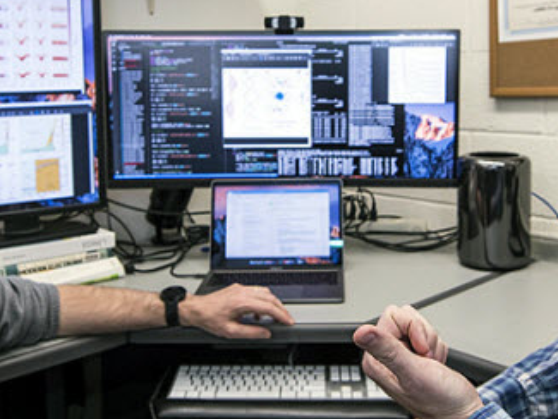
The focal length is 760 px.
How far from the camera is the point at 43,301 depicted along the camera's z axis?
1.39m

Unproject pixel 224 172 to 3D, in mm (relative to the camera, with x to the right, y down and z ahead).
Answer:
(-132, -89, 1830)

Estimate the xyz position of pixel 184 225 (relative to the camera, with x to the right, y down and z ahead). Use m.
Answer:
(-0.26, 0.05, 2.13)

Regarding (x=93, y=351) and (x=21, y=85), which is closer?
(x=93, y=351)

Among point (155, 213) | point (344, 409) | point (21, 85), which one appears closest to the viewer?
point (344, 409)

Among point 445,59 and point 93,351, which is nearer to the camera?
point 93,351

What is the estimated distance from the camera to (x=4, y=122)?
165cm

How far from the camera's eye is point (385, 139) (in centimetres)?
181

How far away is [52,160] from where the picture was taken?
1732 mm

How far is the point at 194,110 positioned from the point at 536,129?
0.85m

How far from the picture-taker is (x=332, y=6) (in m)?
2.36

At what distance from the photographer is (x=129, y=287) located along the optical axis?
1.65 meters

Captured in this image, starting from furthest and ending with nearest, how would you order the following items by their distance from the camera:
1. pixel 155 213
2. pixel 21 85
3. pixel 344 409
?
pixel 155 213, pixel 21 85, pixel 344 409

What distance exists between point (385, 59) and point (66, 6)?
75cm

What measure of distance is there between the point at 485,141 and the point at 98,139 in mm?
1002

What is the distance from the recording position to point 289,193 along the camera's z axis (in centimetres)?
172

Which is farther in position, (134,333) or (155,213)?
(155,213)

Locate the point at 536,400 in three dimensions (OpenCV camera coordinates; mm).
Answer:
(394, 292, 1144)

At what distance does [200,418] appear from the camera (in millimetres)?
1365

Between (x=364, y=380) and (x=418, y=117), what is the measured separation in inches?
26.9

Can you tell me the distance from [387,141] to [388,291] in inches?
15.7

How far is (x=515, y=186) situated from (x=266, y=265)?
1.95ft

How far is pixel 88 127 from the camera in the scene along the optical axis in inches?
70.0
